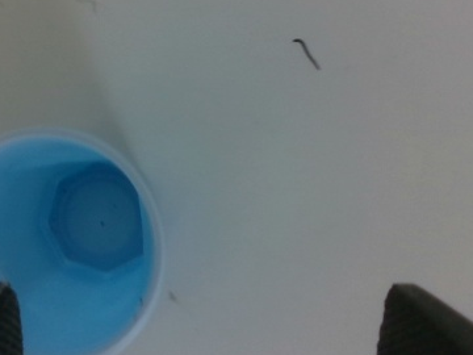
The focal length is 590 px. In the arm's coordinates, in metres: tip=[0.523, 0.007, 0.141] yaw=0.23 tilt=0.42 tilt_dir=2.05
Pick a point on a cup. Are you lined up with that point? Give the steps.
Cup: at (49, 246)
Where the gripper would land: (216, 263)
Offset right in the picture ≈ -0.069 m
Offset up in the picture ≈ 0.007 m
Picture right, in the arm's axes = (cos(yaw), sin(yaw)) = (cos(0.23), sin(0.23)) = (0.974, 0.228)
Picture up, in the arm's axes = (-sin(yaw), cos(yaw)) = (-0.228, 0.974)
Move = offset right * picture right + offset up * picture up = -0.069 * (0.974, 0.228) + 0.007 * (-0.228, 0.974) = (-0.069, -0.009) m
Goal = tip + move = (0.523, 0.007) + (-0.069, -0.009) = (0.454, -0.002) m
Length of the move = sqrt((-0.069)^2 + (-0.009)^2) = 0.070 m
Lined up (within 0.02 m)? 0.070 >= 0.02, so no
